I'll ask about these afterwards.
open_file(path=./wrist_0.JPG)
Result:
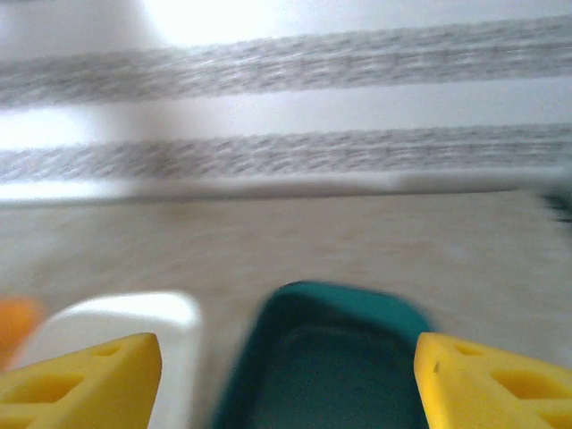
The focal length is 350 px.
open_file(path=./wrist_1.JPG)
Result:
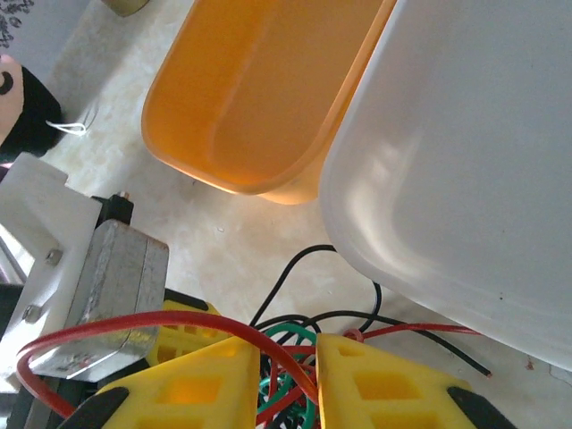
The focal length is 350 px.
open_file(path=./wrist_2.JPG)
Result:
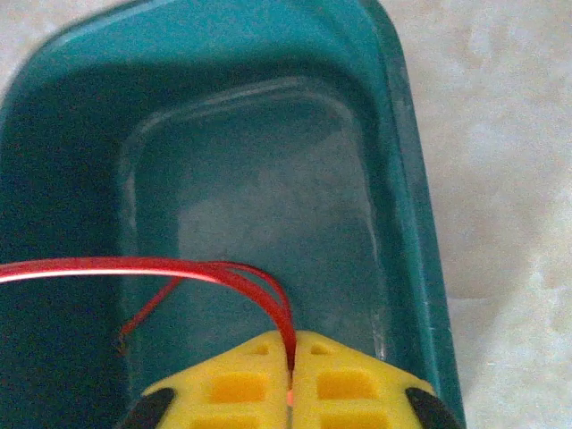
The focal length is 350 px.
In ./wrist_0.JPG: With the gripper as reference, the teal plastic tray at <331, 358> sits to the right.
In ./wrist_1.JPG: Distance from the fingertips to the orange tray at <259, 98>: 25 cm.
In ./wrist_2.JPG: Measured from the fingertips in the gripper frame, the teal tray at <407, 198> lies 3 cm to the right, 3 cm up and 2 cm forward.
